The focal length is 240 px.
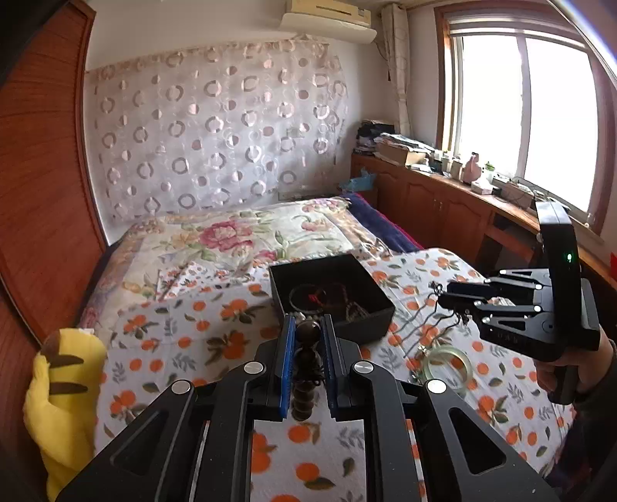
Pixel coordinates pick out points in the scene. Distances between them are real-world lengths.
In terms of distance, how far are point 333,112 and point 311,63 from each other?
1.750ft

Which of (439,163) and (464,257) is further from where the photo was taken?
(439,163)

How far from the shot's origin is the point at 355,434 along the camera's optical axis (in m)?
0.187

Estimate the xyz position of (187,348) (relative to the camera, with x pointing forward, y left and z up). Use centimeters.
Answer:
(26.8, 15.8, -11.1)

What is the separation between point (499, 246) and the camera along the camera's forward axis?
48.13 inches

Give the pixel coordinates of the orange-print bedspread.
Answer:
(216, 340)

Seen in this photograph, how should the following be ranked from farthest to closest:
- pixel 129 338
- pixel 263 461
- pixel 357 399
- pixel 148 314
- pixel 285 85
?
pixel 285 85
pixel 148 314
pixel 129 338
pixel 263 461
pixel 357 399

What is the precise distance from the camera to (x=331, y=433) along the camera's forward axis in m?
0.189

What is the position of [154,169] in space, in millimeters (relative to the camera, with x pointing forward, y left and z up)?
(1571, 1281, 781)

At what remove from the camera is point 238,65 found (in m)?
1.370

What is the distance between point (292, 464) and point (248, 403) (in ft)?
0.572

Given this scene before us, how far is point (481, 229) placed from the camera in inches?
43.60

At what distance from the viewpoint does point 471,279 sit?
1.296ft

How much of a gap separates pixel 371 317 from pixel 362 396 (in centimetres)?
19.4

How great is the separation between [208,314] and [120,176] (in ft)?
6.590

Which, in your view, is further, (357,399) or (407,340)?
(407,340)

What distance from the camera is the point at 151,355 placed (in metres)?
0.249

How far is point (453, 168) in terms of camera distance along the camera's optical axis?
145.2cm
